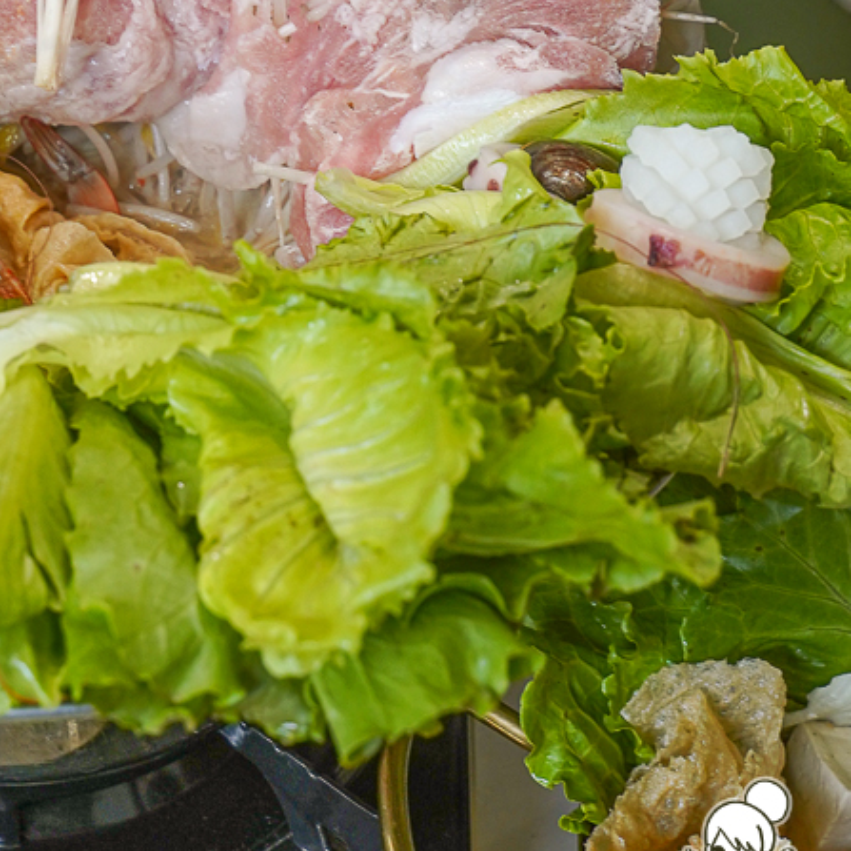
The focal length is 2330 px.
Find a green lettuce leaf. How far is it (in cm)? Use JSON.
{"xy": [320, 473], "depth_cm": 47.4}
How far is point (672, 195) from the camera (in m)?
0.53
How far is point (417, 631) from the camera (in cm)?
46.9
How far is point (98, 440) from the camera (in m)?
0.50
